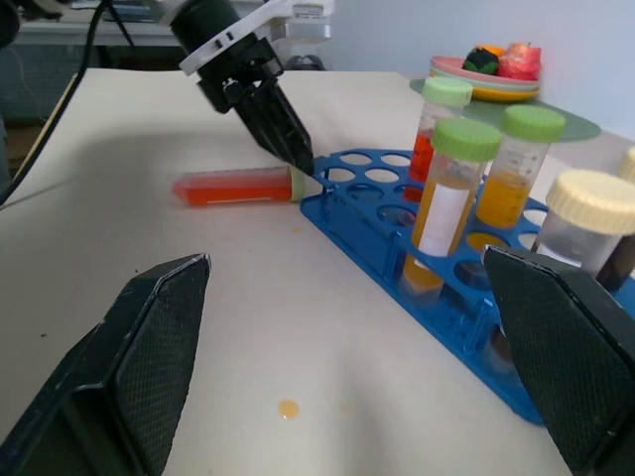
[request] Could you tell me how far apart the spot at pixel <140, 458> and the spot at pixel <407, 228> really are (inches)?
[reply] Roughly 8.5 inches.
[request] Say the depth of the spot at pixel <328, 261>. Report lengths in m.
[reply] Depth: 0.296 metres.
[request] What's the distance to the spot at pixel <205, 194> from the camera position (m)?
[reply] Somewhere near 0.330 metres.
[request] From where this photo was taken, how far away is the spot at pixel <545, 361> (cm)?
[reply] 7.5 centimetres, roughly.
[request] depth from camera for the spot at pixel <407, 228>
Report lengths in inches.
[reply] Roughly 10.1 inches from the viewpoint.
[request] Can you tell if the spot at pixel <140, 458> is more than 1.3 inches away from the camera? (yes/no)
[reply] yes
